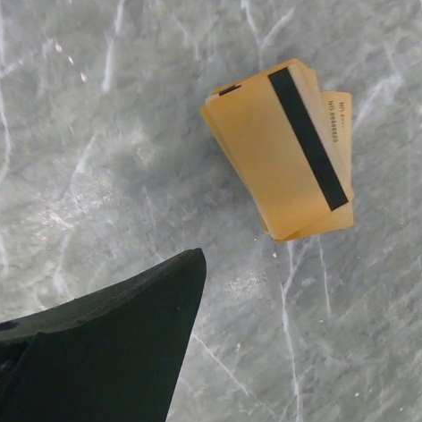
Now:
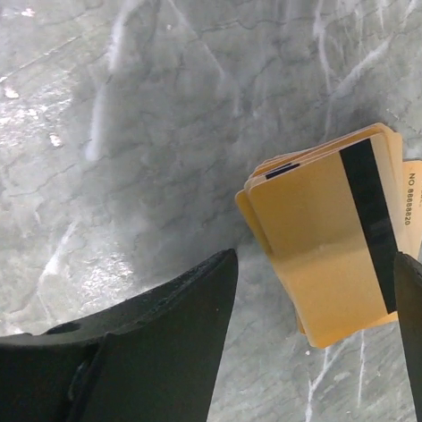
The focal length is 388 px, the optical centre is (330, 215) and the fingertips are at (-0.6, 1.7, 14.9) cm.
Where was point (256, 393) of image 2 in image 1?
[236, 292]
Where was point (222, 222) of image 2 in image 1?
[195, 136]
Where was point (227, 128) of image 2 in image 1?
[192, 68]
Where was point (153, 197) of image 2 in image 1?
[146, 117]
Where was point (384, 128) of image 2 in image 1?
[298, 62]
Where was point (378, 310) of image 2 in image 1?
[322, 207]
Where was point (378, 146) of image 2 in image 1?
[295, 73]
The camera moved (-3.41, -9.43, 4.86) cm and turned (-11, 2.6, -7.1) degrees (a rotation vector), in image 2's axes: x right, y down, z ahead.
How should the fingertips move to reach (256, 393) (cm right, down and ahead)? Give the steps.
Match in image 1: (236, 292)
Lens distortion: small
Corrected for the turn = (236, 292) rotated by (11, -2.6, 7.1) degrees = (215, 204)
Shift in y = 204 − 393 = -189 px
Pixels from centre = 204 − 215 = -11 px
Depth = (focal length × move down − pixels from centre × move ahead) ÷ shift = (388 × (-9.43) − (-11) × 4.86) ÷ (-189) = (-3658.84 − (-53.46)) ÷ (-189) = -3605.38 ÷ (-189) = 19.1 cm
Right of the camera = (x − centre x) × depth ÷ focal length = (256 − 330) × 19.1 ÷ 388 = -3.6 cm
Down from the camera = (y − centre y) × depth ÷ focal length = (393 − 215) × 19.1 ÷ 388 = 8.8 cm
Offset = (right, down, depth) − fingertips = (-3.6, 8.8, 19.1) − (-0.6, 1.7, 14.9) = (-3.0, 7.1, 4.2) cm
Between the fingers? no
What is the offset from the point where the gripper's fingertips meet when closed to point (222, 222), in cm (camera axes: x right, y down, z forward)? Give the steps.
Match in image 1: (195, 136)
Lens distortion: small
Corrected for the turn = (195, 136) rotated by (11, -2.6, 7.1) degrees = (182, 33)
Shift in y = 33 − 222 = -189 px
Pixels from centre = 33 − 215 = -182 px
Depth = (focal length × move down − pixels from centre × move ahead) ÷ shift = (388 × (-9.43) − (-182) × 4.86) ÷ (-189) = (-3658.84 − (-884.52)) ÷ (-189) = -2774.32 ÷ (-189) = 14.7 cm
Right of the camera = (x − centre x) × depth ÷ focal length = (222 − 330) × 14.7 ÷ 388 = -4.1 cm
Down from the camera = (y − centre y) × depth ÷ focal length = (222 − 215) × 14.7 ÷ 388 = 0.3 cm
Offset = (right, down, depth) − fingertips = (-4.1, 0.3, 14.7) − (-0.6, 1.7, 14.9) = (-3.5, -1.4, -0.2) cm
Between the fingers? maybe
